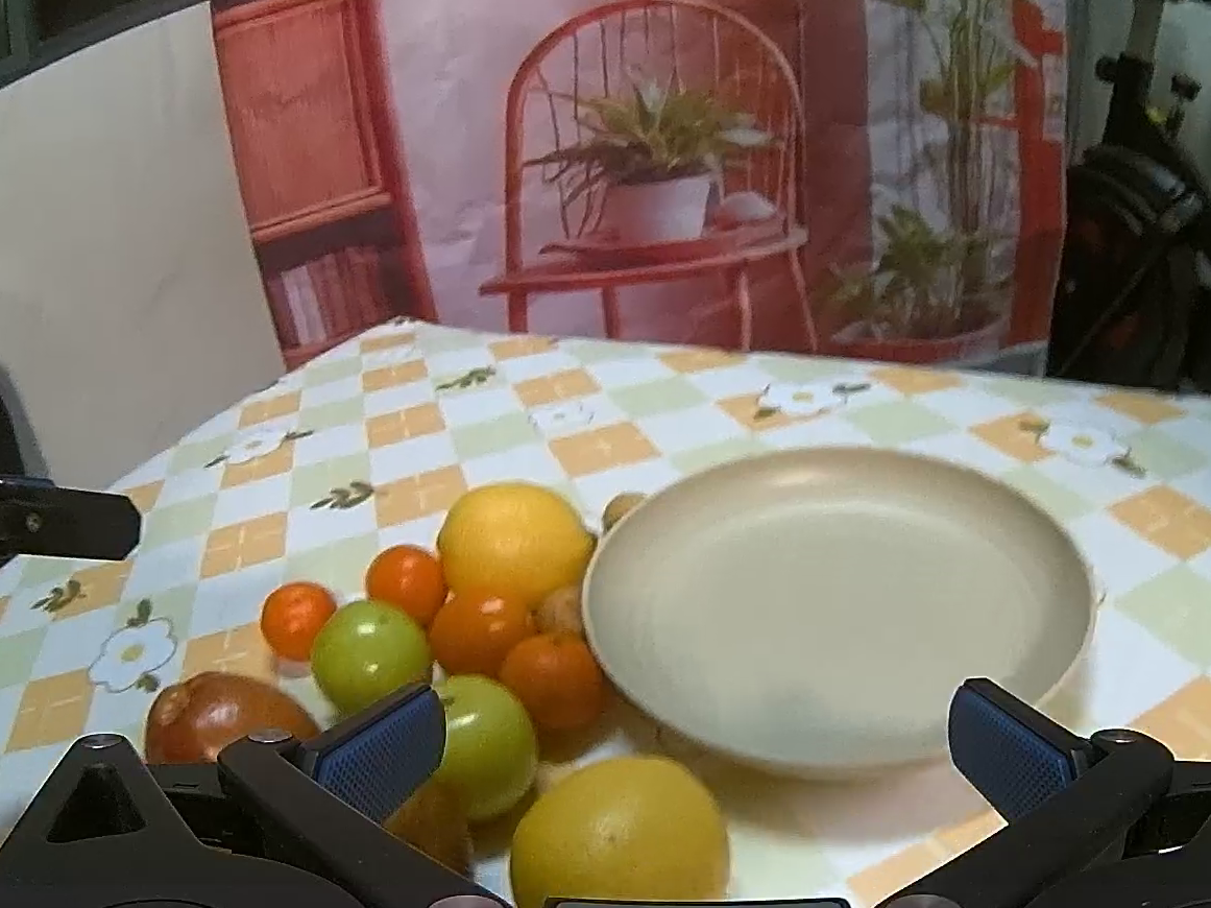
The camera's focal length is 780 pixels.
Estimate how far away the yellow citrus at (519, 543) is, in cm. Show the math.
Real size: about 6.2 cm
Opposite edges: (441, 529), (589, 557)
Size in the image = sqrt((589 - 441)^2 + (557 - 529)^2) = 151 px
Distance from the camera = focal length * real size / size in the image = 780 * 6.2 / 151 = 32.0 cm
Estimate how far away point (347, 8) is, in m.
0.706
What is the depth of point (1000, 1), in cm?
95.4
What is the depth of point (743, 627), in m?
0.300
